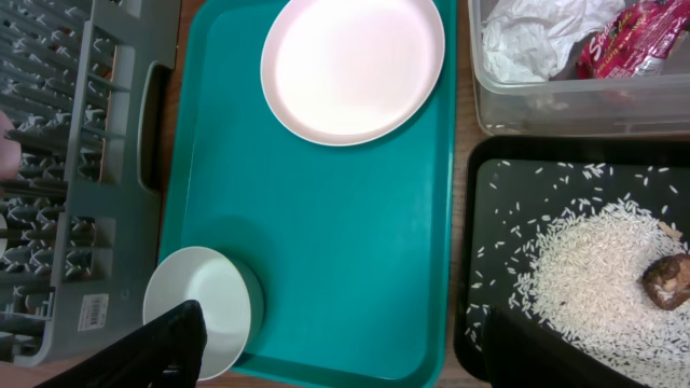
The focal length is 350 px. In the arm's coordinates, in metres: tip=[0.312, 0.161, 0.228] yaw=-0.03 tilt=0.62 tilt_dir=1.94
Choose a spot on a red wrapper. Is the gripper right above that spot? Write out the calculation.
Red wrapper: at (636, 38)
Going straight down, the gripper lands at: (411, 264)
Gap right in the picture ≈ 0.181 m
Gap up in the picture ≈ 0.181 m
Picture right, in the arm's axes = (cos(yaw), sin(yaw)) = (cos(-0.03), sin(-0.03)) = (1.000, -0.030)
Picture up, in the arm's axes = (-sin(yaw), cos(yaw)) = (0.030, 1.000)
Move = gap right × picture right + gap up × picture up = 0.181 × (1.000, -0.030) + 0.181 × (0.030, 1.000) = (0.186, 0.176) m
Goal = tip + move = (0.312, 0.161) + (0.186, 0.176) = (0.498, 0.337) m
Distance to move = √(0.186² + 0.176²) = 0.256 m
Lined up (within 0.02 m)? 0.256 ≥ 0.02, so no
